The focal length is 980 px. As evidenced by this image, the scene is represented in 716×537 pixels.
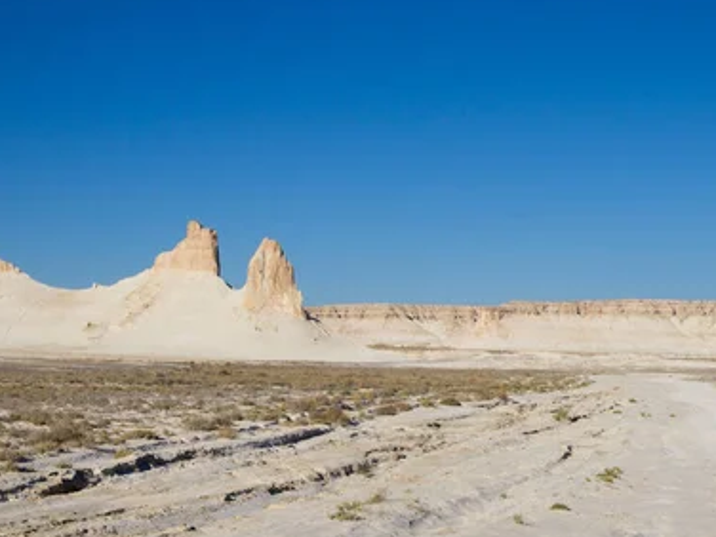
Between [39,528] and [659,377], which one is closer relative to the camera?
[39,528]

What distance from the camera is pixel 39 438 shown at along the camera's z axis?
20.0 meters

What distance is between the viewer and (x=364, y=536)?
35.7ft

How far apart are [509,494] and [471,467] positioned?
317cm

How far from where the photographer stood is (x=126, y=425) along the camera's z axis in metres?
24.4

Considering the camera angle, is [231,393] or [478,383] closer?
[231,393]

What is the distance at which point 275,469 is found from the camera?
665 inches

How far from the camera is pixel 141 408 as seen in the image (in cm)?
3045

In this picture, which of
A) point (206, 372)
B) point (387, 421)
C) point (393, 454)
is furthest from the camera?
point (206, 372)

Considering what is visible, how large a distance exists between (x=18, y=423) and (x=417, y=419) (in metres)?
11.4

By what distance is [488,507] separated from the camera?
1319 cm

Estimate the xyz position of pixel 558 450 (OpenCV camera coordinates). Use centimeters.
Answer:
(420, 381, 2058)

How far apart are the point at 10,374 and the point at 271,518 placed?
46595mm

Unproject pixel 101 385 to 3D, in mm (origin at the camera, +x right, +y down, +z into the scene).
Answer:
(-11480, 5258, 43997)

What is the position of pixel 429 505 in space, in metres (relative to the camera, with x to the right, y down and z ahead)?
(0.94, 3.13, 12.97)

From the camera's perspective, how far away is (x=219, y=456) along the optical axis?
739 inches

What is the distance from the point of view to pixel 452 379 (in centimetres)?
5907

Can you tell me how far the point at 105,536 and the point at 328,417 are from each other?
17.5 m

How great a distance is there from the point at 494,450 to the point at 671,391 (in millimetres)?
29698

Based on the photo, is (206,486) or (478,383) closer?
(206,486)

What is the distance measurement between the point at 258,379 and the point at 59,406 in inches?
934

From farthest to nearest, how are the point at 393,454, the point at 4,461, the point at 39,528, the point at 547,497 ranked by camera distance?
the point at 393,454 → the point at 4,461 → the point at 547,497 → the point at 39,528

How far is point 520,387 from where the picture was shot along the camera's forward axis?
52083mm
